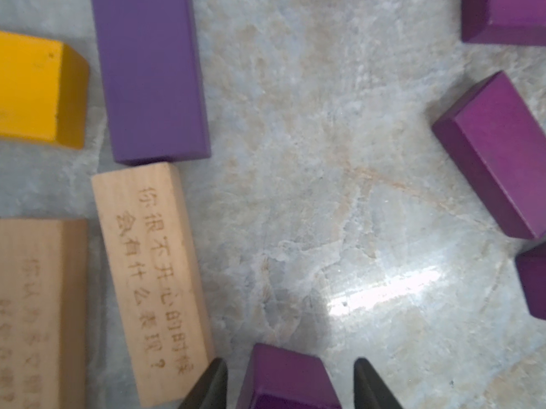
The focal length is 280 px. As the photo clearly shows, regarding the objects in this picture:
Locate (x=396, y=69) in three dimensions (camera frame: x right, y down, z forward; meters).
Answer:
(0.051, -0.052, 0.112)

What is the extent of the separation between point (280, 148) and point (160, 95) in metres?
0.04

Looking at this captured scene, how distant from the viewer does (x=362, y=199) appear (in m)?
0.11

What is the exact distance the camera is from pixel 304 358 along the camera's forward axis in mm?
107

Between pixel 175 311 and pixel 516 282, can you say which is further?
pixel 516 282

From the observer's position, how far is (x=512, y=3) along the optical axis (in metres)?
0.10

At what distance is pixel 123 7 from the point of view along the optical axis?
3.60 inches

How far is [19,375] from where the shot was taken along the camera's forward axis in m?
0.09

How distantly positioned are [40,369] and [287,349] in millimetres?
83

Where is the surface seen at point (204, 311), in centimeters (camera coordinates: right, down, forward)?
(-2.4, 3.6, 10.3)

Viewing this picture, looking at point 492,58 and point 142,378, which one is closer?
point 142,378

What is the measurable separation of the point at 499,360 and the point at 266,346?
10.7 centimetres

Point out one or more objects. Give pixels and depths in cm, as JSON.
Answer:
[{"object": "tabletop", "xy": [382, 293], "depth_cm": 11.4}]

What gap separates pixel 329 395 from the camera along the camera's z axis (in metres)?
0.09

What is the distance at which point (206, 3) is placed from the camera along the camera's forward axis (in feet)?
0.35

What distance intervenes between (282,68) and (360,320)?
3.96 inches

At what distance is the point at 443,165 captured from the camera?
11.5 centimetres
